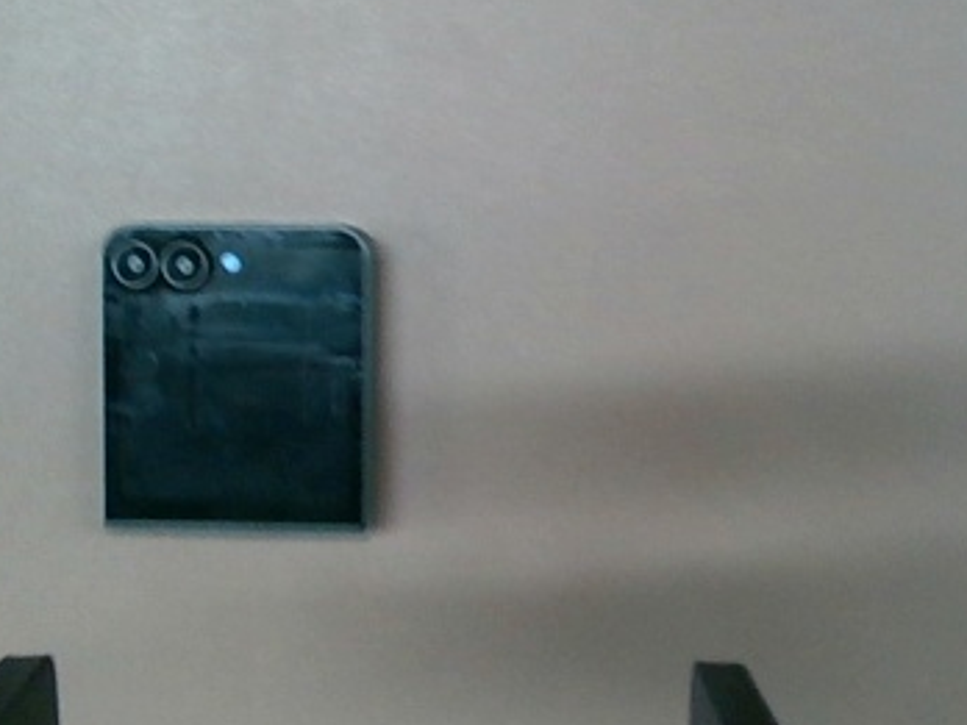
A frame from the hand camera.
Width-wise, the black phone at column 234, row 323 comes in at 7.2 cm.
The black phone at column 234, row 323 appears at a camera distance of 28.4 cm.
